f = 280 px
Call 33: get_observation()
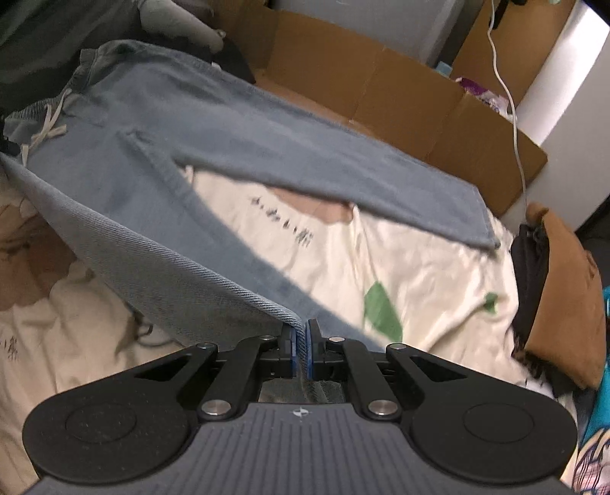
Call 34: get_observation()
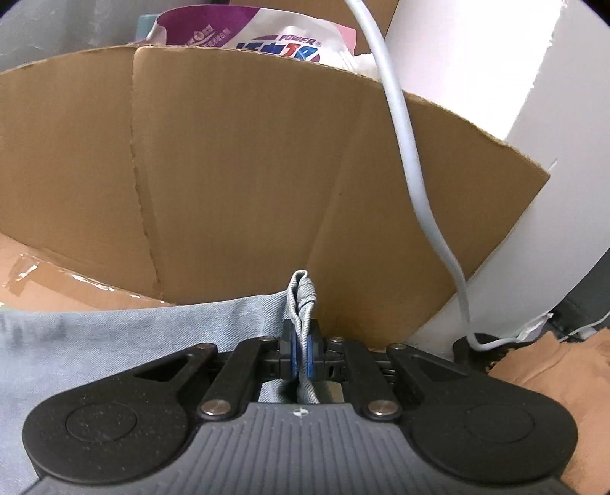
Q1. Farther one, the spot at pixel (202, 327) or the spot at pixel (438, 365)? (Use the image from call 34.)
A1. the spot at pixel (202, 327)

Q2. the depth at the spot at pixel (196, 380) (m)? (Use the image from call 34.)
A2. 0.072 metres

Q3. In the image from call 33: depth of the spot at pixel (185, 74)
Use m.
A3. 0.459 metres

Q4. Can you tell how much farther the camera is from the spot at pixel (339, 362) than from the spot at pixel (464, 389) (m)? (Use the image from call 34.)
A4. 0.037 metres

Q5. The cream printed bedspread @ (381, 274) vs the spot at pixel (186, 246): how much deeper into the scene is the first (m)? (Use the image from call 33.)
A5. 0.061 metres

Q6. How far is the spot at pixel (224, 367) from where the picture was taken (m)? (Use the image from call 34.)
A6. 0.077 metres

